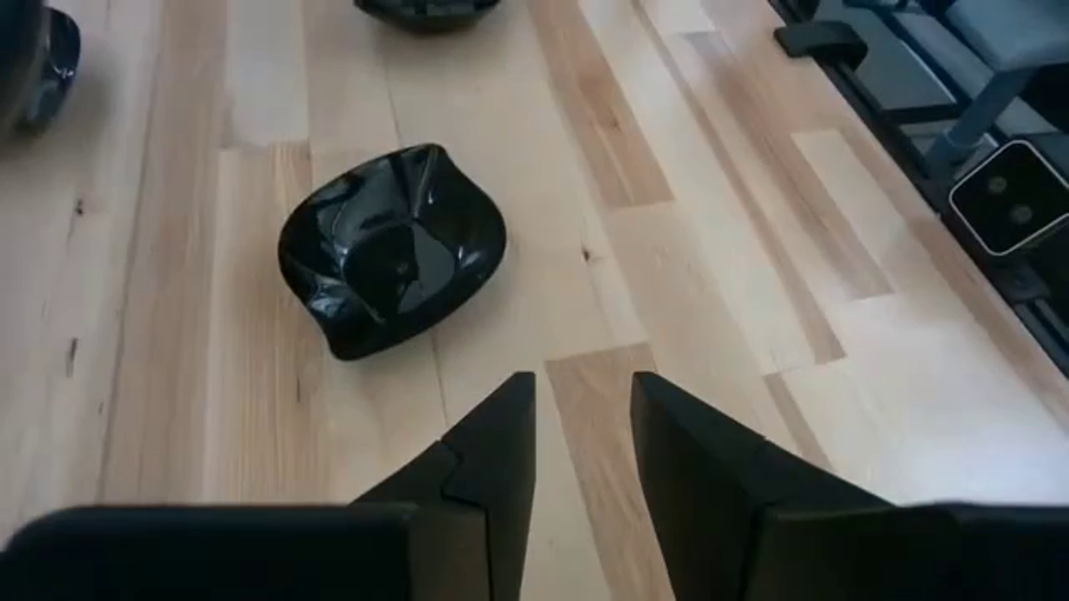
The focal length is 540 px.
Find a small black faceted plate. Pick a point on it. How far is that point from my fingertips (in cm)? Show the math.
Where the fingertips would meet: pixel (588, 400), depth ≈ 11.0 cm
Small black faceted plate: pixel (391, 244), depth ≈ 22.4 cm
Ahead = object depth − fingertip depth = 22.4 − 11.0 = 11.4 cm
Right of the fingertips ≈ -7.1 cm
Down from the fingertips ≈ -4.4 cm
Straight-line distance = √(ahead² + right² + down²) = √(11.4² + (-7.1)² + (-4.4)²) = 14.1 cm
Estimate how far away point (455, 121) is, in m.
0.30
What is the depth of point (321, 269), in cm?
21.0
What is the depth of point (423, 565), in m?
0.04
